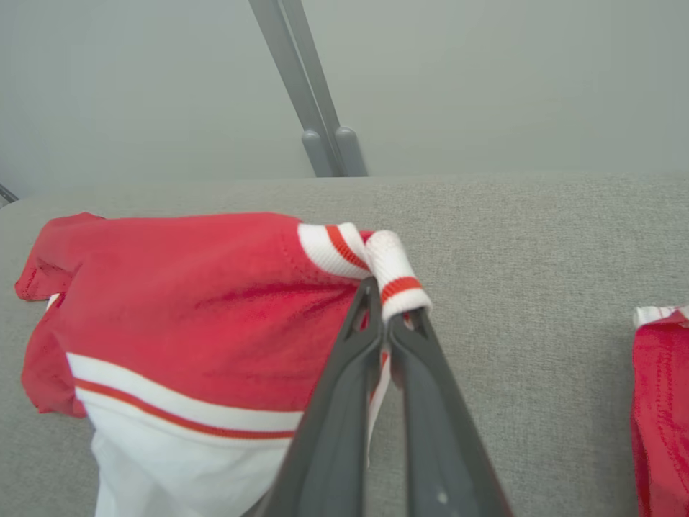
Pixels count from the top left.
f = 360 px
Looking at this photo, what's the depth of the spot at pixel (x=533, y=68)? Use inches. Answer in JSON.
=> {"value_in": 19.5}
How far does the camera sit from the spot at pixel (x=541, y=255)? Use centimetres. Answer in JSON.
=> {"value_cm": 24.5}
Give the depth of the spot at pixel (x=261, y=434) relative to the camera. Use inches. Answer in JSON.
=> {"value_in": 5.1}
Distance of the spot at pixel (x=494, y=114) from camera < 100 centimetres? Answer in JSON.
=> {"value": true}
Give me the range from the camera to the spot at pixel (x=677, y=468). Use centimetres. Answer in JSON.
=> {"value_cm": 12.2}
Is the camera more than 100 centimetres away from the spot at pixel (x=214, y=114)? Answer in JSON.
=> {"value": false}
